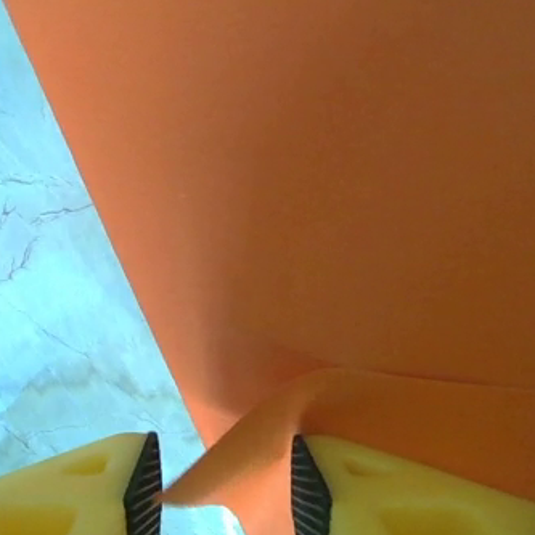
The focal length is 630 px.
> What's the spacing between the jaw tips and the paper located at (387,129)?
about 57 millimeters
